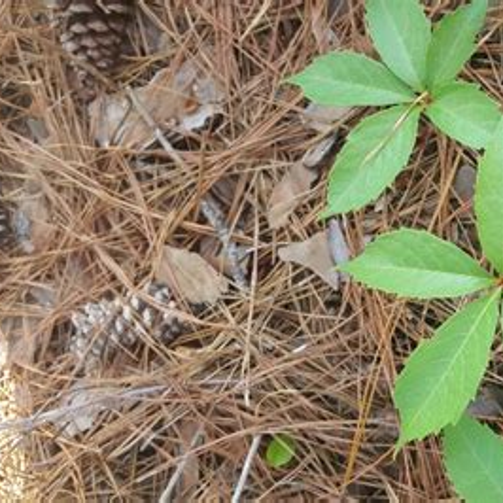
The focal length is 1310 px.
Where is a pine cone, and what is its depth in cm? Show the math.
Position in the image: (123, 326)
Opposite edges: (70, 343), (174, 307)
Size in pixels = √((174 − 70)² + (343 − 307)²) = 110 px
Physical size ≈ 6.8 cm
Distance from the camera = focal length × physical size / size in pixels = 1310 × 6.8 / 110 = 81.0 cm
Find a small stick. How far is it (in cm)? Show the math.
Position in the image: (205, 203)
Opposite edges: (129, 87), (246, 288)
Size in pixels = √((246 − 129)² + (288 − 87)²) = 233 px
Physical size ≈ 14.2 cm
Distance from the camera = focal length × physical size / size in pixels = 1310 × 14.2 / 233 = 79.8 cm
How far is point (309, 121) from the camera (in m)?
0.784
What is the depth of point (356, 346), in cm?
76.9
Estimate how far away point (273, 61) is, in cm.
79.2
